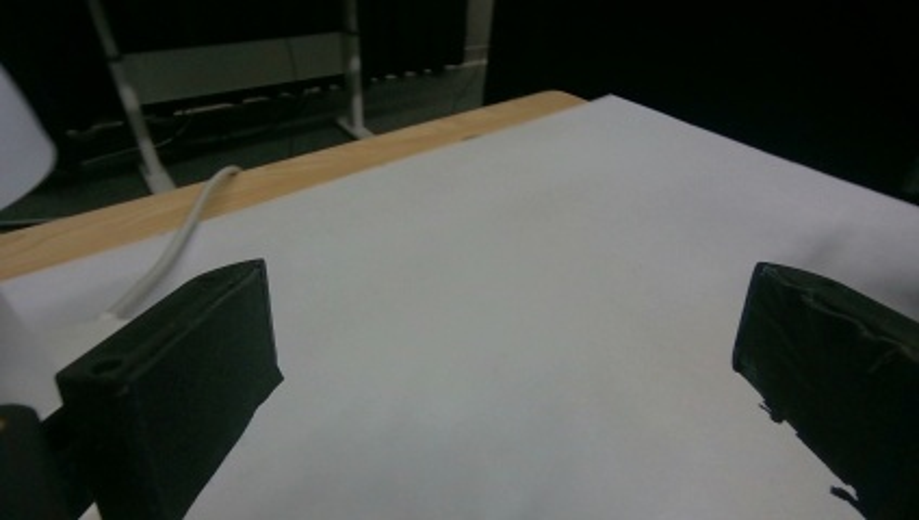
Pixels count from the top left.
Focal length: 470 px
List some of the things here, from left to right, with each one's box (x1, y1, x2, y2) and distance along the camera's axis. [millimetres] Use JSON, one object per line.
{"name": "white paper sheet", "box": [2, 98, 919, 520], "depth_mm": 315}
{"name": "white metal frame", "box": [87, 0, 373, 193], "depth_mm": 1447}
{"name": "black curtain", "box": [486, 0, 919, 195], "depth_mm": 768}

